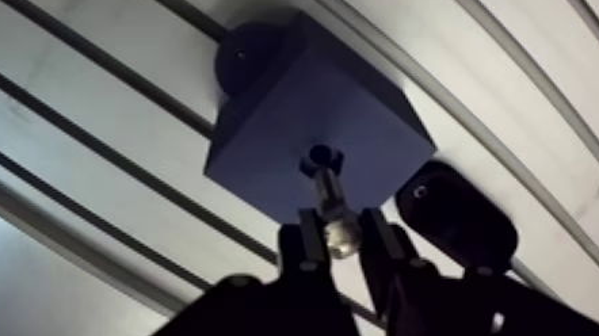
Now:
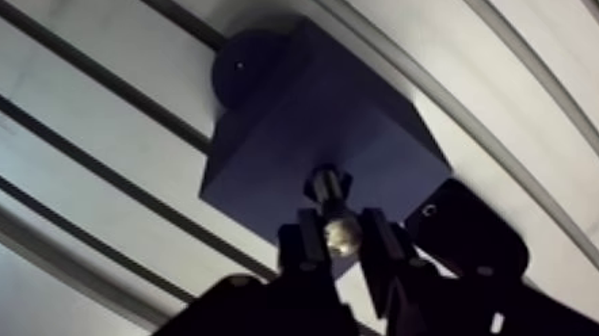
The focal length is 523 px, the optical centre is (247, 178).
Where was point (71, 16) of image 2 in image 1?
[84, 11]
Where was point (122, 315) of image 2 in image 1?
[130, 295]
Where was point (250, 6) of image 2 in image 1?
[250, 0]
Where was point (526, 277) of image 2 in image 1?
[515, 258]
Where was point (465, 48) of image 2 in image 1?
[451, 38]
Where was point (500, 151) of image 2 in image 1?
[487, 136]
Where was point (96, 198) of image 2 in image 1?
[106, 182]
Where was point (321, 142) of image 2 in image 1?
[315, 122]
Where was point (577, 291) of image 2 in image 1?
[568, 275]
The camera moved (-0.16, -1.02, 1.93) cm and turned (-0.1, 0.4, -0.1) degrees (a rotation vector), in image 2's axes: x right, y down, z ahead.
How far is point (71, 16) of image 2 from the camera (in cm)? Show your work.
Match in image 1: (84, 11)
Lens distortion: too large to triangulate
Depth by eye ≈ 24.3 cm
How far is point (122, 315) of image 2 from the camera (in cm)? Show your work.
Match in image 1: (130, 295)
Lens distortion: too large to triangulate
Depth by eye ≈ 33.2 cm
